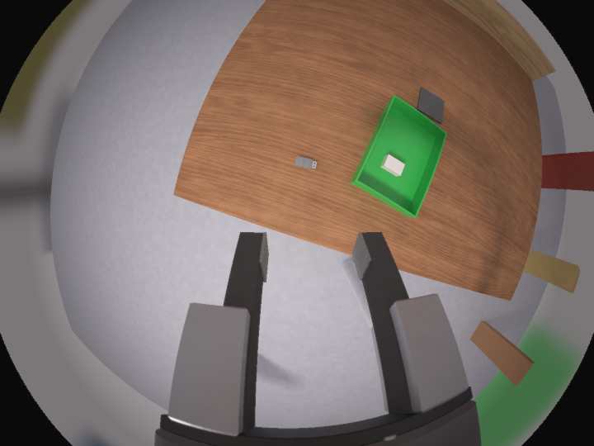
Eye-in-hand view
Q1. Is the gap between the camera and the plug at (305, 163) smaller than 80cm?
A: No
B: Yes
A1. B

Q2. Is the gap between the camera and the surface at (322, 6) smaller than 20cm?
A: No
B: Yes
A2. A

Q3. Is the gap between the camera and the tray at (407, 146) smaller than 10cm?
A: No
B: Yes
A3. A

